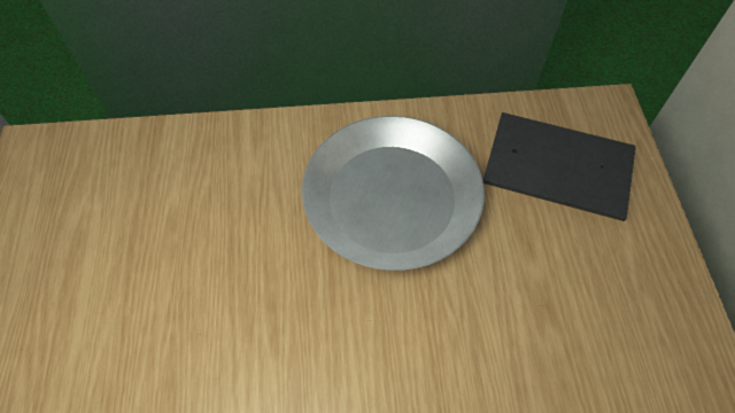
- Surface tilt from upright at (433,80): 0 degrees
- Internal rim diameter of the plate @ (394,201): 25.2 centimeters
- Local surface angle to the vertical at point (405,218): 90 degrees
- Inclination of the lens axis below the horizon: 60 degrees
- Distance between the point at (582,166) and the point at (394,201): 28.6 centimeters
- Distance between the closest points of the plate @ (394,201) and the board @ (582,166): 2.1 centimeters
